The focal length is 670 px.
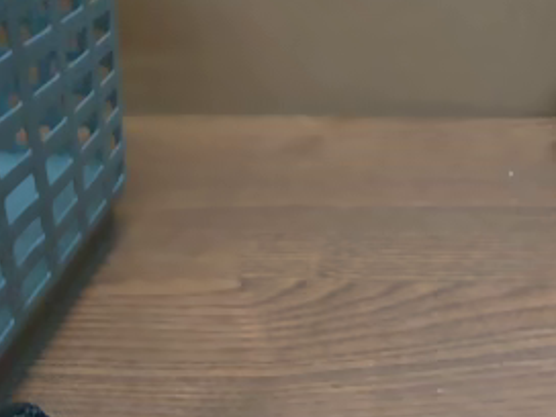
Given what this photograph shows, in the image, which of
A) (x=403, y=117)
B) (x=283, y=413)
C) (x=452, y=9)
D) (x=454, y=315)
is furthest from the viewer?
(x=403, y=117)

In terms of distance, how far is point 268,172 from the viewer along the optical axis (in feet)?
1.763

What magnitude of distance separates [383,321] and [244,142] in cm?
26.7

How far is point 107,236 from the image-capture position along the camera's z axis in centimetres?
47.1

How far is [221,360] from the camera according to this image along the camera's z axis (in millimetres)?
355

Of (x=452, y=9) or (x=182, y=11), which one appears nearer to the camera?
(x=452, y=9)

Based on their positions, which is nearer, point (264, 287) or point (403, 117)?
point (264, 287)

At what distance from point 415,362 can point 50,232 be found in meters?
0.195

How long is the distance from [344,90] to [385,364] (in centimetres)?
34.1

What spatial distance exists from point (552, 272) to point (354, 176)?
17.9cm

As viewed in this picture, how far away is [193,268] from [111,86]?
0.120 metres

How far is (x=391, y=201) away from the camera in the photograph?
19.06 inches

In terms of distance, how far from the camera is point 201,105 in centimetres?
65.8

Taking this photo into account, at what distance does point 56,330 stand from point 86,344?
0.024 metres

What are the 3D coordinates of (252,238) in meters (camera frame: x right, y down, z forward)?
(-0.016, 0.020, 0.455)

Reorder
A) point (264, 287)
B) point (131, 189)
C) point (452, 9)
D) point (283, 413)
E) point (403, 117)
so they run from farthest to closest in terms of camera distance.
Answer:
1. point (403, 117)
2. point (452, 9)
3. point (131, 189)
4. point (264, 287)
5. point (283, 413)

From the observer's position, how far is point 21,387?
35.2cm

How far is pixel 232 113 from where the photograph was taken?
2.138ft

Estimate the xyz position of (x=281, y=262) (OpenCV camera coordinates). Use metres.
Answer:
(0.003, 0.035, 0.428)

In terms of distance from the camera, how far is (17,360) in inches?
14.51

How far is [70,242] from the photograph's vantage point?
37.3 centimetres

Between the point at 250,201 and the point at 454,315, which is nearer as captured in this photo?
the point at 454,315

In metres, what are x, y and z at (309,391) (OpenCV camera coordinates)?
(0.016, 0.091, 0.331)
